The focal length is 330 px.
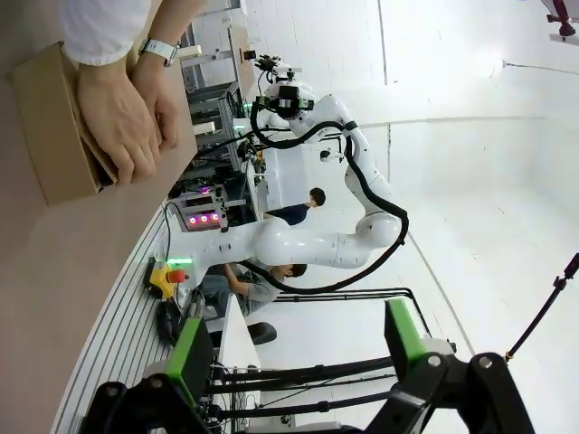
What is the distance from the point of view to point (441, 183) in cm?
441.1

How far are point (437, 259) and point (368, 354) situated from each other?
4.829 feet

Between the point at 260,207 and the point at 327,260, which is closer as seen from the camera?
the point at 327,260

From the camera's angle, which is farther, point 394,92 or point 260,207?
point 394,92

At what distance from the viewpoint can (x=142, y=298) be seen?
786mm

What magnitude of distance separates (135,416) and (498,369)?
12.2 cm

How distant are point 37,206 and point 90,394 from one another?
398 millimetres

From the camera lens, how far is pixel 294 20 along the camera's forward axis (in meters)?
3.25

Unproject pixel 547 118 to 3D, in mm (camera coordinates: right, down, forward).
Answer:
(3952, -1587, 3746)

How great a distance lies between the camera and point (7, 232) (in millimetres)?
253

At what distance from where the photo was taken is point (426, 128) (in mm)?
3957

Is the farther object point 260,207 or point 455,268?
point 455,268

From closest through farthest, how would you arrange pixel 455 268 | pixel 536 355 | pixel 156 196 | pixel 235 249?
1. pixel 156 196
2. pixel 235 249
3. pixel 536 355
4. pixel 455 268

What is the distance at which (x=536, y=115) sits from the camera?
3.73 metres

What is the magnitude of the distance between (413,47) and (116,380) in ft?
13.79

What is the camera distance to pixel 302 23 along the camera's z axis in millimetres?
3275

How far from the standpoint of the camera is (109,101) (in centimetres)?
30.0

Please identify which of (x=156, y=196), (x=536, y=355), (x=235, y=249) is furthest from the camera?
(x=536, y=355)

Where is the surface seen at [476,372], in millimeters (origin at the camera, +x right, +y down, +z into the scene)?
(60, 48, 86)

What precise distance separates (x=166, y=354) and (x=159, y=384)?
0.90 m

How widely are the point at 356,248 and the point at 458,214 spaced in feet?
12.10

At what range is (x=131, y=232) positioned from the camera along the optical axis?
1.791ft

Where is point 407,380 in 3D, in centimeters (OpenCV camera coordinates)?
(3.6, 4.9, 8.9)
